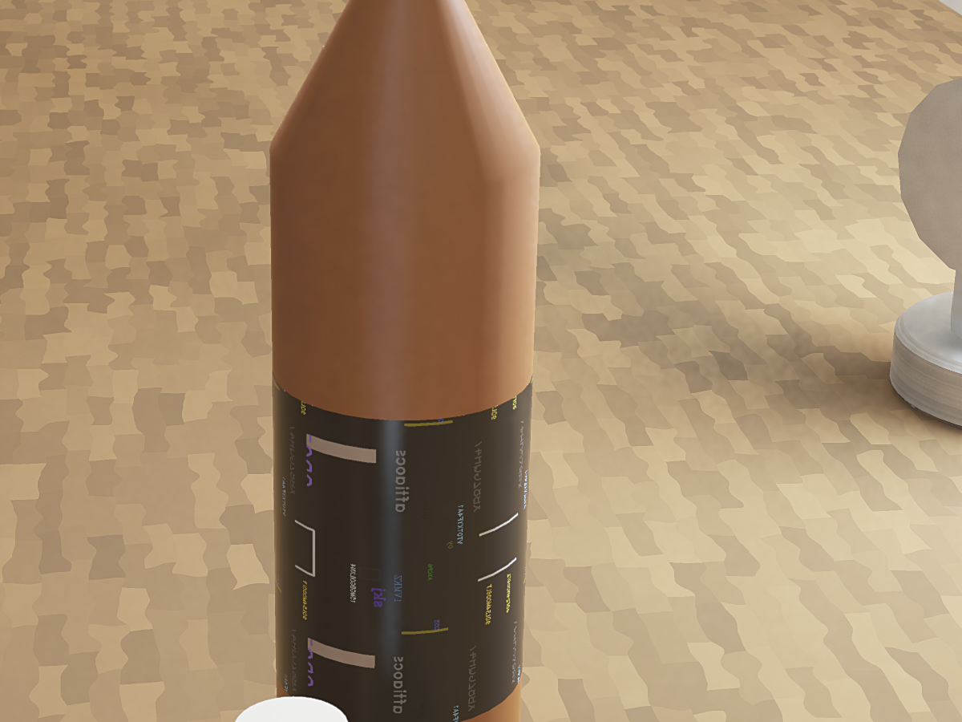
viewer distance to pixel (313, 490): 72.2 centimeters
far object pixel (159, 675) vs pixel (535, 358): Pixel (535, 358)
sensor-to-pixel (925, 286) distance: 128.0 centimeters
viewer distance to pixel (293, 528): 73.6 centimeters
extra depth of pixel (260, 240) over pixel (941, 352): 23.6 centimeters
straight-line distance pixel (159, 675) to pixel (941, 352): 44.5 centimeters
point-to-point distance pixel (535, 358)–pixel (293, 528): 43.9 centimeters
